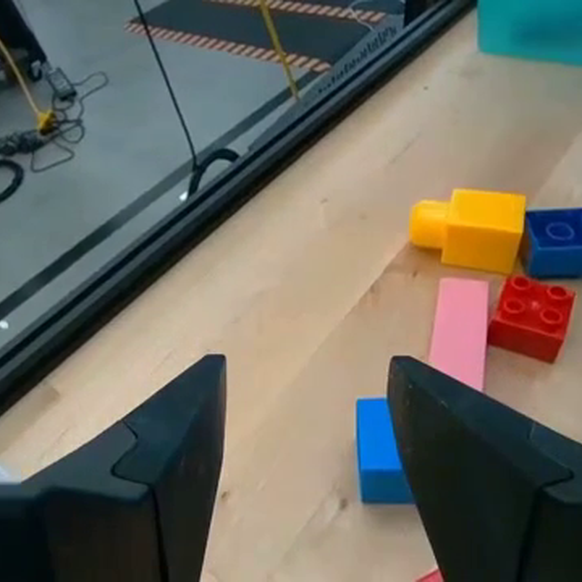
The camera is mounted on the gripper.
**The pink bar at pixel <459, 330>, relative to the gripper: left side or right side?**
For the pink bar at pixel <459, 330>, it's right.

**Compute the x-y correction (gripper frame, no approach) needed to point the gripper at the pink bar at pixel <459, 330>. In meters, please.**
It's 0.085 meters right and 0.044 meters down.

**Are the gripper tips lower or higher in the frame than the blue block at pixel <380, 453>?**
In the frame, the gripper tips appear higher than the blue block at pixel <380, 453>.

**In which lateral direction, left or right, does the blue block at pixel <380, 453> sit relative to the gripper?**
For the blue block at pixel <380, 453>, it's right.

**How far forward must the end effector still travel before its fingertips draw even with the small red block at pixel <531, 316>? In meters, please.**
The small red block at pixel <531, 316>: 0.130 meters.

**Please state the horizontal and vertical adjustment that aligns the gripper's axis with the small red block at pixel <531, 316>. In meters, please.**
You'd move 0.117 meters right and 0.037 meters down.

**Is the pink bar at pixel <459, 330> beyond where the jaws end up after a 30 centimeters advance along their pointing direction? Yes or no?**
no

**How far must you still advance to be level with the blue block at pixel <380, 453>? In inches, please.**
Roughly 2.7 inches.

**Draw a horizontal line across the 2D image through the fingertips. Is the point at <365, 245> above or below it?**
In the 2D image, the point at <365, 245> is above the fingertips.

